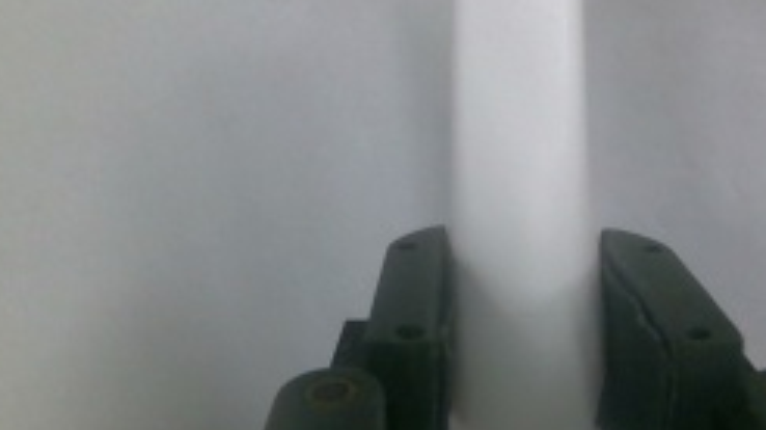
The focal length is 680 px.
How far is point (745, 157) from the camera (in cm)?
14.3
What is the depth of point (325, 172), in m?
0.153
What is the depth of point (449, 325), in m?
0.084
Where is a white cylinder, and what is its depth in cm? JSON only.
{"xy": [524, 384], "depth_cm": 8.8}
